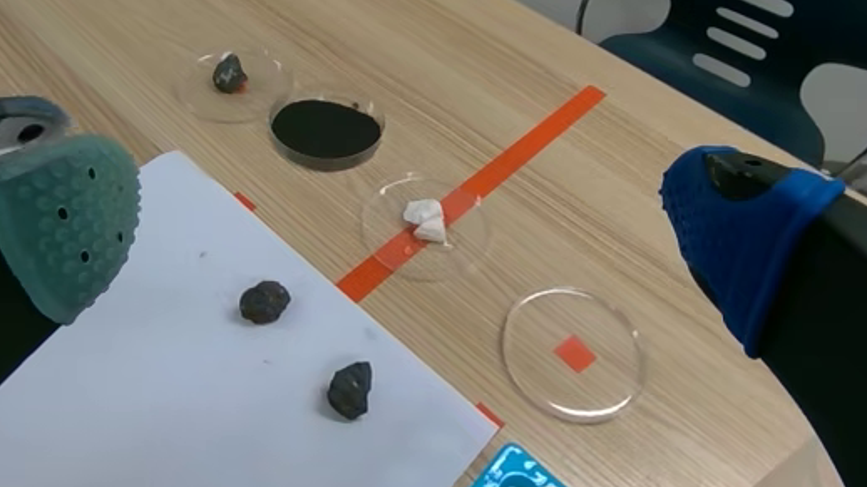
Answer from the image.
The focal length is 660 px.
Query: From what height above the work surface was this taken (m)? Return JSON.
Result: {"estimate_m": 0.363}
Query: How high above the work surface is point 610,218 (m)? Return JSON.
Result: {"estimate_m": 0.000}
